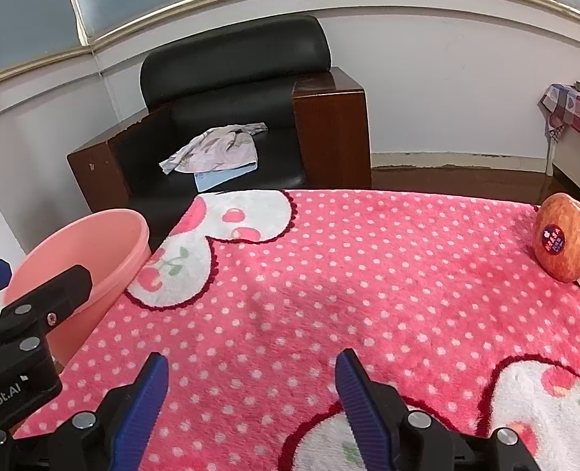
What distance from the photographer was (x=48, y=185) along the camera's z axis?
110.4cm

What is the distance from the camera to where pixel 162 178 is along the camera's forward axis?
95.7cm

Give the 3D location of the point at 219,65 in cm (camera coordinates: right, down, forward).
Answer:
(-26.9, -71.1, 119.2)

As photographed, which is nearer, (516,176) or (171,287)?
(171,287)

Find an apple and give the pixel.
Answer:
(566,236)

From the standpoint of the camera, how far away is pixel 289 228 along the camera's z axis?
1.193 ft

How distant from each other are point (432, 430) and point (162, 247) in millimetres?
350

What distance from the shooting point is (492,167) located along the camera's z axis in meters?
1.502

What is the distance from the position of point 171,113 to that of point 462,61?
1358 millimetres

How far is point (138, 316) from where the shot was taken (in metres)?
0.278

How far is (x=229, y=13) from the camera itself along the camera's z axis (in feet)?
3.890

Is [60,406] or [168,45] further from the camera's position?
[168,45]

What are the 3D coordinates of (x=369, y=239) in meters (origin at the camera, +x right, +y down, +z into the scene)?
(0.081, 0.003, 0.327)

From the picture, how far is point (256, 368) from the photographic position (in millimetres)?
223

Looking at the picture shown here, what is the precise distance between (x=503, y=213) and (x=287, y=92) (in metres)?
1.040

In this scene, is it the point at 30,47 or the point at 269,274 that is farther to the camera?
the point at 30,47

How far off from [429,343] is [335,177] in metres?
0.677

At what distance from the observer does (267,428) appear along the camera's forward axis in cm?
18.1
